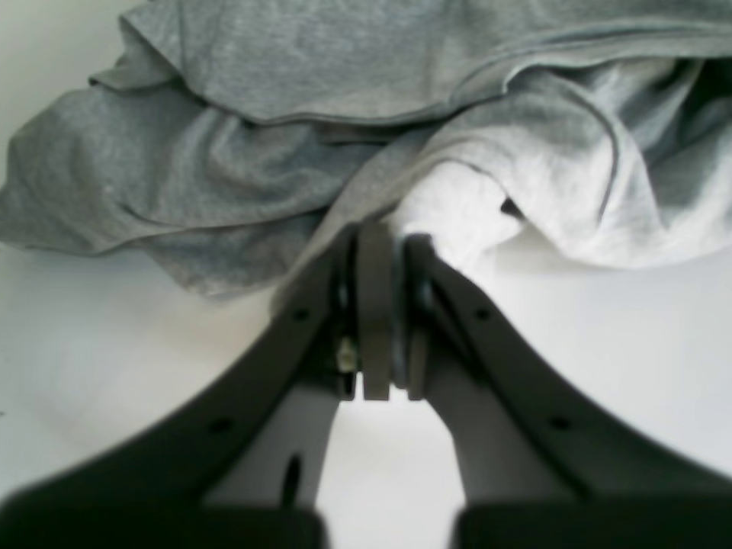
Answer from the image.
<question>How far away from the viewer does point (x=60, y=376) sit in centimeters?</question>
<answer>approx. 26.6cm</answer>
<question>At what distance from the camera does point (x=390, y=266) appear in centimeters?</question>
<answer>approx. 9.6cm</answer>
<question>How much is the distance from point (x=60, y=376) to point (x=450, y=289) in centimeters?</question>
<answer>approx. 27.7cm</answer>
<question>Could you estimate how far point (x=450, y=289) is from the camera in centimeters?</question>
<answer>approx. 9.0cm</answer>
